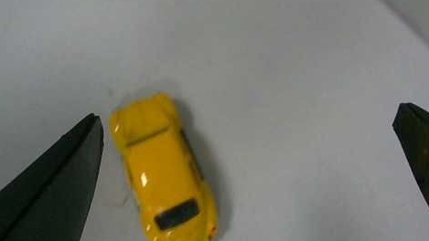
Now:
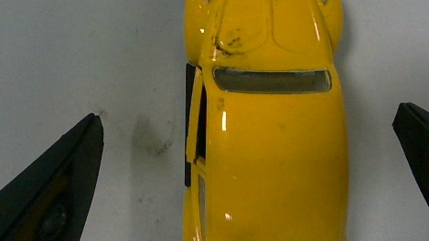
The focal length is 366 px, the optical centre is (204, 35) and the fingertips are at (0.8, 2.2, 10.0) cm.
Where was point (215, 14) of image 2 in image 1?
[121, 124]
